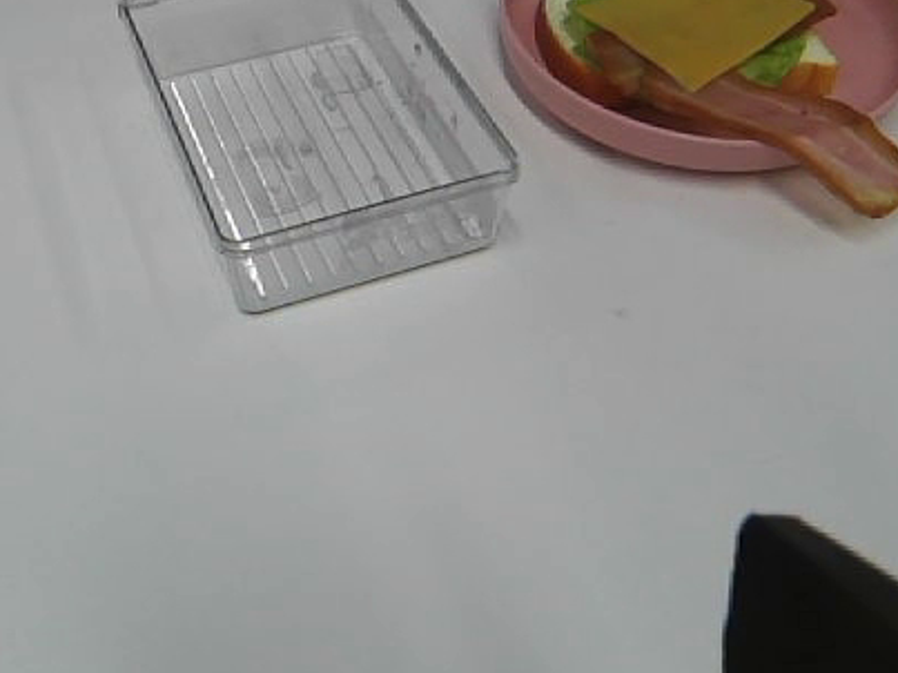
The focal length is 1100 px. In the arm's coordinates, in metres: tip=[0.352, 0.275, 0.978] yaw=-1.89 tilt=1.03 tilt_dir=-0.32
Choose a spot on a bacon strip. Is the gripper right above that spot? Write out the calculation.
Bacon strip: pixel (823, 132)
Going straight down, the gripper lands: below the image
Offset right in the image ≈ 0.215 m
Offset up in the image ≈ 0.319 m
Image right, in the arm's axes = (cos(yaw), sin(yaw)) = (cos(-1.89), sin(-1.89)) = (-0.314, -0.949)
Image up, in the arm's axes = (-sin(yaw), cos(yaw)) = (0.949, -0.314)
Move = offset right · image right + offset up · image up = 0.215 · (-0.314, -0.949) + 0.319 · (0.949, -0.314) = (0.235, -0.304) m
Goal = tip + move = (0.352, 0.275) + (0.235, -0.304) = (0.587, -0.029) m
Distance to move = √(0.235² + (-0.304)²) = 0.384 m
Lined up (within 0.02 m)? 0.384 ≥ 0.02, so no
